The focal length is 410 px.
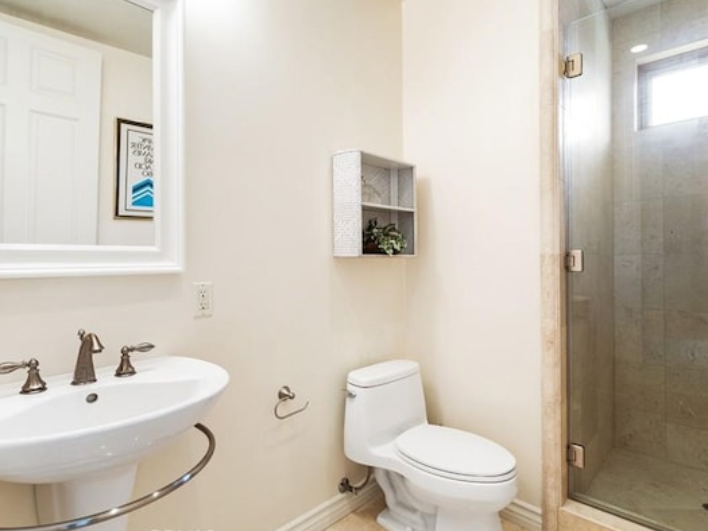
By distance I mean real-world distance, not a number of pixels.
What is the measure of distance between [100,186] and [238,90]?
1.93ft

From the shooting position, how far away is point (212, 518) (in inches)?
54.2

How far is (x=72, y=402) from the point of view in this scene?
0.95m

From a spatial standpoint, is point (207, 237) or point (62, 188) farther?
point (207, 237)

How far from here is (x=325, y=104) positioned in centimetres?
178

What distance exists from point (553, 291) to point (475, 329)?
1.30ft

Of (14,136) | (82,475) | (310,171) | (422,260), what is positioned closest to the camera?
(82,475)

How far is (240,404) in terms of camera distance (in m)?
1.45

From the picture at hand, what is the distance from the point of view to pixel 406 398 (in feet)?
6.06

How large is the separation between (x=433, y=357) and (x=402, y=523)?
742 mm

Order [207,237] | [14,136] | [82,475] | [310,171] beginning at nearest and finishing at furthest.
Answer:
[82,475], [14,136], [207,237], [310,171]

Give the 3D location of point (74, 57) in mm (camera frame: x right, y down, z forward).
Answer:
(-779, -581, 1110)

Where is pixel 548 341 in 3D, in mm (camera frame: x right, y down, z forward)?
(802, 315, 1706)

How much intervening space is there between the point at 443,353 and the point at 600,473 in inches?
32.7

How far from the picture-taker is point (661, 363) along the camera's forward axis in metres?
1.91

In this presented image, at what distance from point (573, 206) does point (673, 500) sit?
49.9 inches

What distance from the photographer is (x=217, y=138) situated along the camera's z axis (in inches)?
54.5

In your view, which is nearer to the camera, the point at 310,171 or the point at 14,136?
the point at 14,136

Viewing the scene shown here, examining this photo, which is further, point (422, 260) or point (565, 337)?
point (422, 260)

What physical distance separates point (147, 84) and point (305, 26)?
0.78 m

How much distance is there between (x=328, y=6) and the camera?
5.92 ft

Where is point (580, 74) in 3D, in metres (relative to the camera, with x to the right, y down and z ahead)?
(0.98, -0.83, 1.79)

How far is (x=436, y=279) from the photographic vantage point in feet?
6.79
